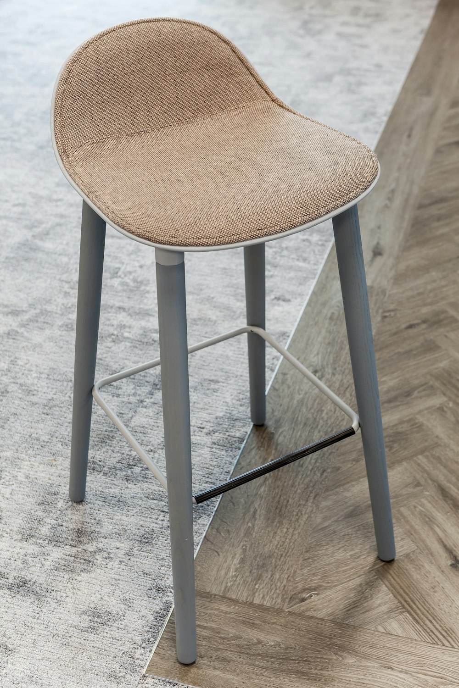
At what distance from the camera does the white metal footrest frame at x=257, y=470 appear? About 1.66 metres from the camera.
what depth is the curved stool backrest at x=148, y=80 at The depth is 1.59 metres.
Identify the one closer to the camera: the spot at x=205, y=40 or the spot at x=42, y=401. The spot at x=205, y=40, it seems.
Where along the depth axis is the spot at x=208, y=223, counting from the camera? About 1.39 metres.
